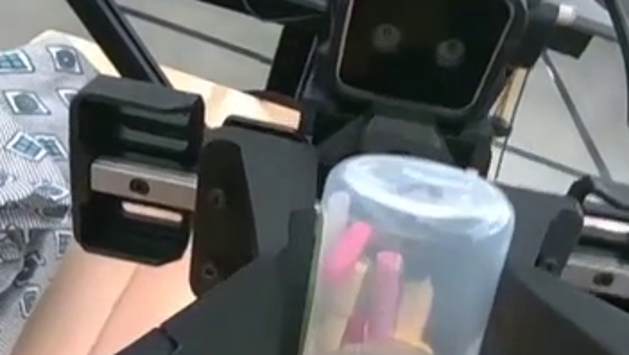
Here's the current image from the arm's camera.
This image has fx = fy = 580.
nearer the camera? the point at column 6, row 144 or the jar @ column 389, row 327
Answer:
the jar @ column 389, row 327
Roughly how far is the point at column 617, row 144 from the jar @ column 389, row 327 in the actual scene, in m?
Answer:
3.437 metres
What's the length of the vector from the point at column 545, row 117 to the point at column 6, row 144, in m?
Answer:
3.177 metres
